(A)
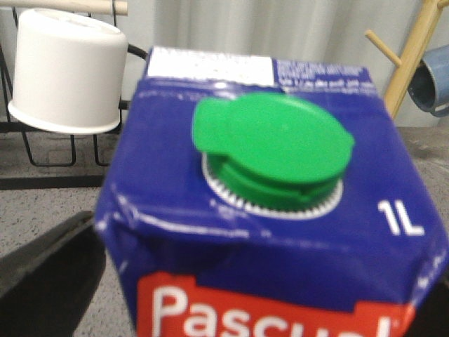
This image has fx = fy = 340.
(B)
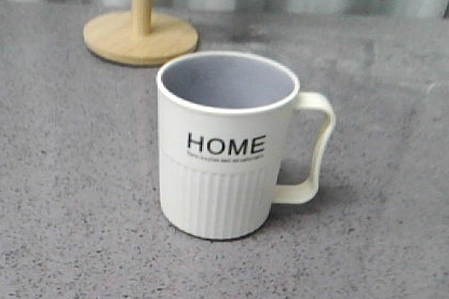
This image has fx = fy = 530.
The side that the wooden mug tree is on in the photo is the left.
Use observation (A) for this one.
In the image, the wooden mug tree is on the right.
